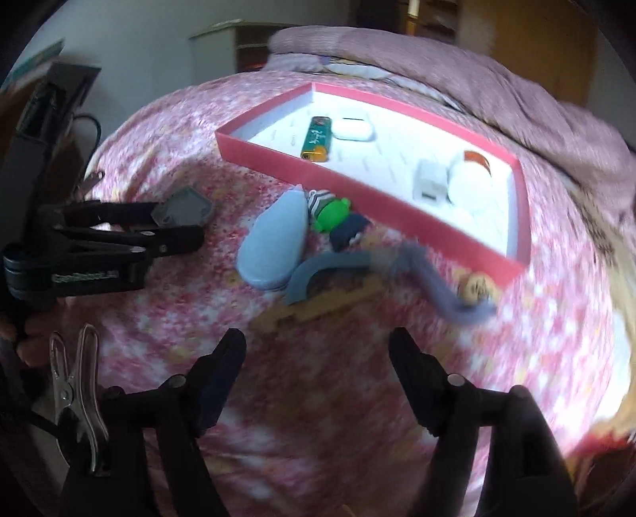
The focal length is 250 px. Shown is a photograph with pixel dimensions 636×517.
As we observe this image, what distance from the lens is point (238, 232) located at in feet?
0.56

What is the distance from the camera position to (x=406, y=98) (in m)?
0.42

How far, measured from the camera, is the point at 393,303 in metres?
0.14

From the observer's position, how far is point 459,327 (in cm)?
13.1

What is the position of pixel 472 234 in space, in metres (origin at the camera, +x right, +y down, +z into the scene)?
(0.125, -0.021, 0.170)

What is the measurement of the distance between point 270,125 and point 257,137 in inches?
1.17

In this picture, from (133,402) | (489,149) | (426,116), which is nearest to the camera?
(133,402)

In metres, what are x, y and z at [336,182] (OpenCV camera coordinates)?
(0.013, -0.053, 0.164)

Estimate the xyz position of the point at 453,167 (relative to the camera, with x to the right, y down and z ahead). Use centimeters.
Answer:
(11.4, -7.8, 17.4)

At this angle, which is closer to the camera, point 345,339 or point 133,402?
point 133,402

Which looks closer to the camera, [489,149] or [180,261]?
[180,261]

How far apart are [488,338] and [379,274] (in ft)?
0.29

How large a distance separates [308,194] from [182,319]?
122 millimetres

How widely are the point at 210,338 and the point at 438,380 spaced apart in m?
0.12

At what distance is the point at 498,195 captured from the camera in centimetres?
19.8

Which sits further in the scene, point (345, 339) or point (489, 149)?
point (489, 149)

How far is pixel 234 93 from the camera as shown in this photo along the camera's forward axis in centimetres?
31.8

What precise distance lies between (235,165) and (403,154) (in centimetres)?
16.7

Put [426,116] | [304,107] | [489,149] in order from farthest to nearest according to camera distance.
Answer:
[304,107] → [426,116] → [489,149]

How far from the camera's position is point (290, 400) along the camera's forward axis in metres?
0.11

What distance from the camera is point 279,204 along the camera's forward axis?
0.547 feet

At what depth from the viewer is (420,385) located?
71 millimetres

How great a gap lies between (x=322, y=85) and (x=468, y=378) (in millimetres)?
350
